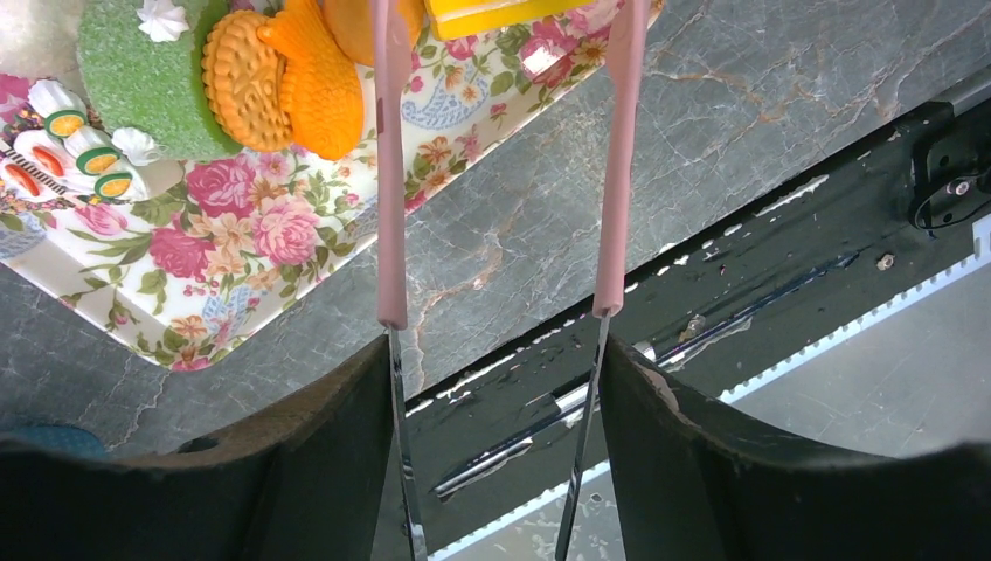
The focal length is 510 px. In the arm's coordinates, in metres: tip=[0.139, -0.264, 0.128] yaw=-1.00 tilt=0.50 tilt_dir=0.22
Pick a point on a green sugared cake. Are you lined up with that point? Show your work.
Green sugared cake: pixel (143, 75)
Spot straight below the gripper: (454, 225)
Offset right in the picture ~ -0.102 m
Offset up in the picture ~ 0.074 m
Picture right, in the arm's axes = (cos(yaw), sin(yaw)) = (cos(-1.00), sin(-1.00)) = (0.540, -0.841)
Picture up, in the arm's axes = (-sin(yaw), cos(yaw)) = (0.841, 0.540)
Move = offset right * picture right + offset up * picture up = -0.102 * (0.540, -0.841) + 0.074 * (0.841, 0.540) = (0.007, 0.126) m
Goal = tip + move = (0.139, -0.264) + (0.007, 0.126) = (0.146, -0.138) m
Distance to move = sqrt(0.007**2 + 0.126**2) = 0.126 m
Lined up (within 0.02 m)? 0.126 >= 0.02, so no
